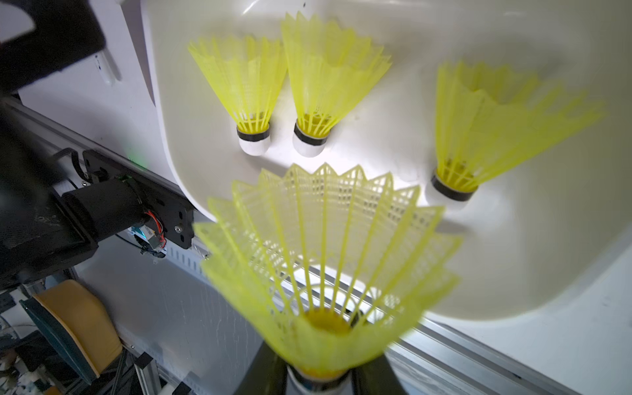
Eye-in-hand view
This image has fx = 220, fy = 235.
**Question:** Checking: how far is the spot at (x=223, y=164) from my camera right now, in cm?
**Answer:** about 18.4 cm

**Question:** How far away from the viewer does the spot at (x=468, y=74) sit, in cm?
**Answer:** about 12.7 cm

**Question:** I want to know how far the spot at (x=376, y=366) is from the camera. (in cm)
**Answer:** about 6.7 cm

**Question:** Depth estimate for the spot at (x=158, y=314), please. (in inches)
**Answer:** about 16.9 in

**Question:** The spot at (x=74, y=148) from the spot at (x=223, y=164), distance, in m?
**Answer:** about 0.305 m

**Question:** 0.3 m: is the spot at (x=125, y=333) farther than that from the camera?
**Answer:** yep

